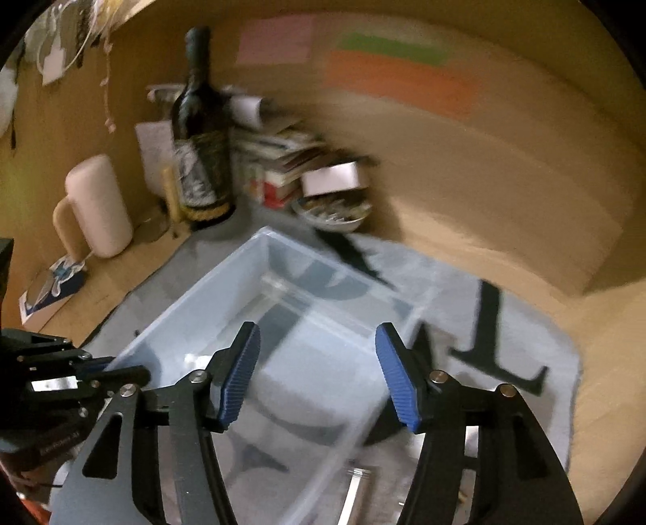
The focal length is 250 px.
distance point (237, 445) and the bin at (242, 282)
Give it in centimetres. Roughly is fine. Leave out the unit.
15

Give me the range from the camera to point (511, 140). Give it in centimetres. Roughly is fine. Leave out the unit.
22

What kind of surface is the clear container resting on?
It rests on a gray cloth with large dark printed shapes, spread over a table.

How much distance separates the camera from the bin at (242, 282), in centimetres? Roughly is fine. Leave out the unit.
24

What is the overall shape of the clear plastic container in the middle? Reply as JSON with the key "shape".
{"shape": "rectangular"}

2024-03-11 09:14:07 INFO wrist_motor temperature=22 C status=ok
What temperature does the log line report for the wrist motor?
22 C

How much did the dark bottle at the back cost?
I can't tell the bottle's price from the photo.

